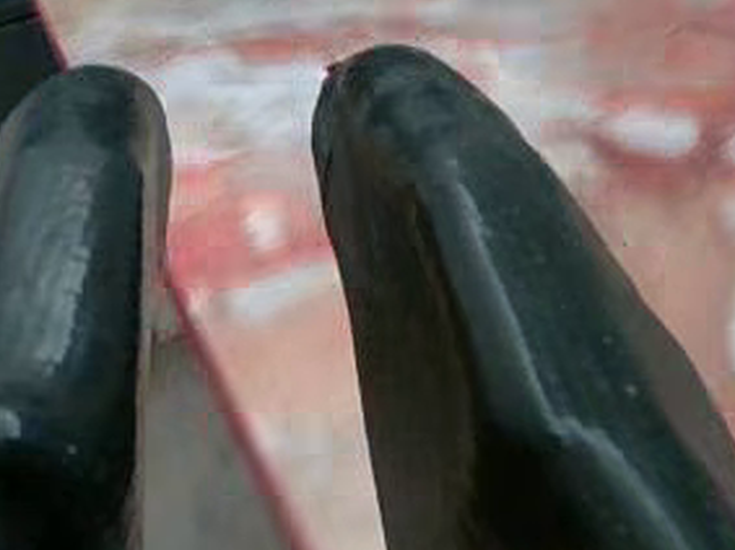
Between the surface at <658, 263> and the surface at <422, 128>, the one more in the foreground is the surface at <422, 128>.
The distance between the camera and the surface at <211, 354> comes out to 24.6 cm.
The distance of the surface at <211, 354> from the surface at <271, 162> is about 9.1 cm.
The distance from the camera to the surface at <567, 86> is 34.0 cm.
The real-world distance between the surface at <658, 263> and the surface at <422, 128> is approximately 18.6 cm.
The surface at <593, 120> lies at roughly 31.7 cm from the camera.
